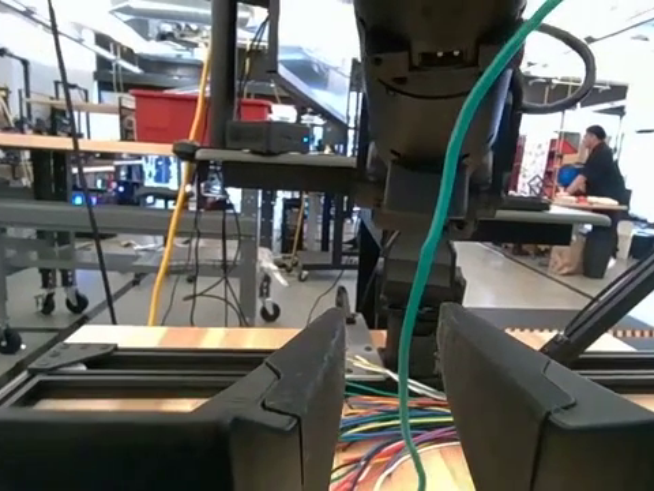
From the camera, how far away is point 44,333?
2.333m

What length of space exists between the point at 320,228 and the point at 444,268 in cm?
344.8

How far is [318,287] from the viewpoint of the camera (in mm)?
3287

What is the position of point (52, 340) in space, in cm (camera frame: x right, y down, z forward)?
(-136.8, 47.5, 227.9)

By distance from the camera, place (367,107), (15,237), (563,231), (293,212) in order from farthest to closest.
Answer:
(293,212) → (15,237) → (563,231) → (367,107)

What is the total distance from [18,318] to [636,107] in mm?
5501

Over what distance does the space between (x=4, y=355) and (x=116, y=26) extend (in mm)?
3846

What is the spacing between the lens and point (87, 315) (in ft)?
8.589

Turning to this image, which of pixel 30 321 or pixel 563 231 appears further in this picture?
pixel 30 321

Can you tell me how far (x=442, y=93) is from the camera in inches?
6.15

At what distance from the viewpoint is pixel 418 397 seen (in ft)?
1.388

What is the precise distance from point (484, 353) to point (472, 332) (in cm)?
1.0

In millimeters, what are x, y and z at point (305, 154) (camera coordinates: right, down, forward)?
(-37, -163, 805)

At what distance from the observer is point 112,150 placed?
1818 millimetres

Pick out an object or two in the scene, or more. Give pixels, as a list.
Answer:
- teal cord (432, 243)

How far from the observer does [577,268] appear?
3889 mm

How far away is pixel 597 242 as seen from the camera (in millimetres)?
3768

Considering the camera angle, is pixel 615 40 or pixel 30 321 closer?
pixel 30 321
